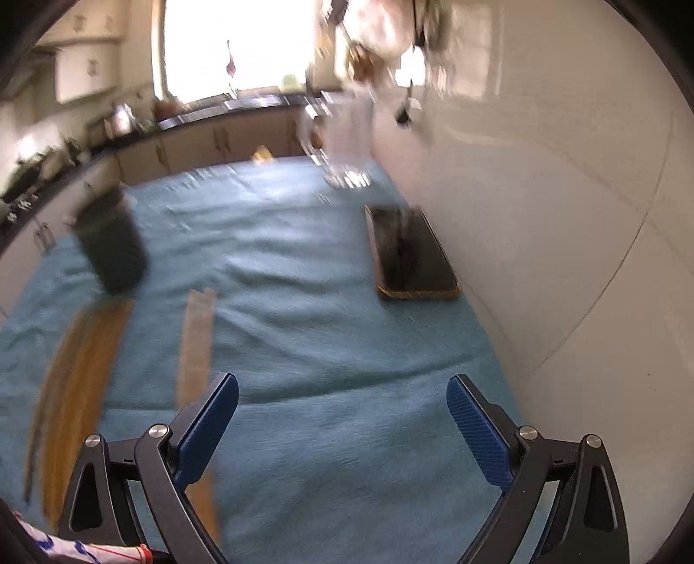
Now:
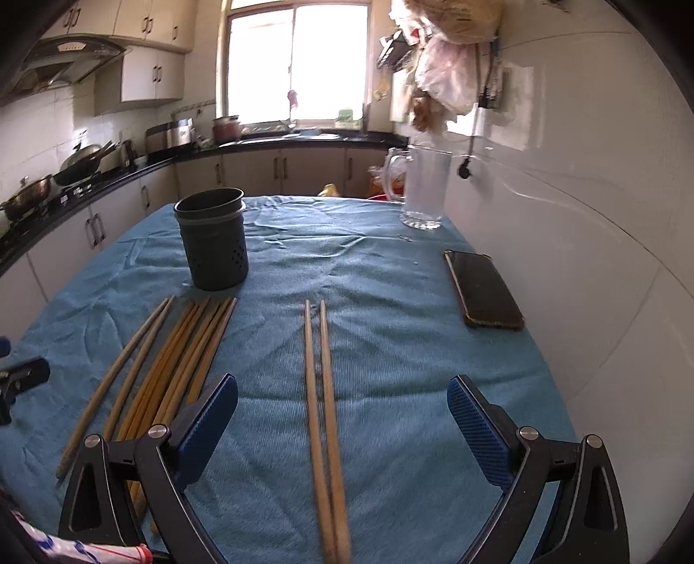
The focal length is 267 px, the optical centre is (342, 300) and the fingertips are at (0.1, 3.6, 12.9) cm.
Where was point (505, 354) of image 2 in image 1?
[430, 335]
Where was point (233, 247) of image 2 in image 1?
[121, 247]
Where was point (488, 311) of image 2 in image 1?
[410, 279]
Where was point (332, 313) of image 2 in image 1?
[222, 303]
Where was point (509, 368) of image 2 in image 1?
[434, 354]
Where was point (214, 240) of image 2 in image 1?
[97, 245]
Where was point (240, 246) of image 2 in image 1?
[130, 243]
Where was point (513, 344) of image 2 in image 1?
[442, 319]
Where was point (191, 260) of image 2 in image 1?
[95, 265]
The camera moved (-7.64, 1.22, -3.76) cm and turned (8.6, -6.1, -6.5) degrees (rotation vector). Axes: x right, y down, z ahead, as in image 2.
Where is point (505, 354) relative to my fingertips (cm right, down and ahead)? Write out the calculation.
In image 1: (430, 335)
Lens distortion: too large to triangulate
Depth: about 22.7 cm
Right of the camera: about 16.4 cm
Down from the camera: about 5.5 cm
From the fingertips = (right, down, depth) - fingertips = (16.4, 5.5, 22.7) - (0.1, 3.6, 12.9) = (16.3, 1.9, 9.8) cm
Between the fingers? no
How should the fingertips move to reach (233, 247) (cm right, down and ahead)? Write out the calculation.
In image 1: (121, 247)
Lens distortion: too large to triangulate
Depth: about 27.1 cm
Right of the camera: about -11.9 cm
Down from the camera: about -5.7 cm
From the fingertips = (right, down, depth) - fingertips = (-11.9, -5.7, 27.1) - (0.1, 3.6, 12.9) = (-12.0, -9.3, 14.2) cm
Between the fingers? no
